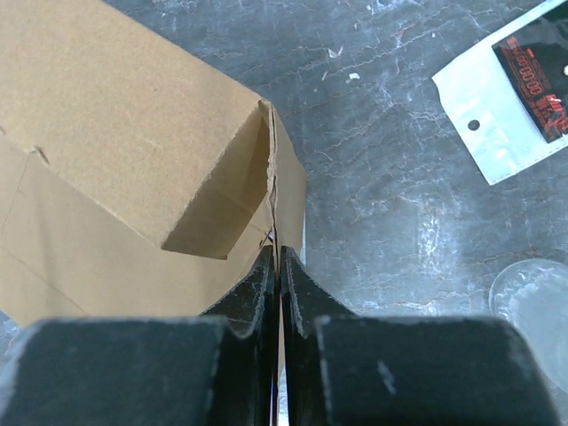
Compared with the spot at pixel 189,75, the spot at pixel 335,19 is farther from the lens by 147 mm.
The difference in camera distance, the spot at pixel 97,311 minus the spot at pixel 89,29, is 202 mm.
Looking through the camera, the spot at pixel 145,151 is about 121 mm away.
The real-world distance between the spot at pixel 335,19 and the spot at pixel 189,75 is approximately 195 mm.
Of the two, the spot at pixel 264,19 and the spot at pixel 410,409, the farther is the spot at pixel 264,19.
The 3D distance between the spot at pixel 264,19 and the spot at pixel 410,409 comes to 310 mm.
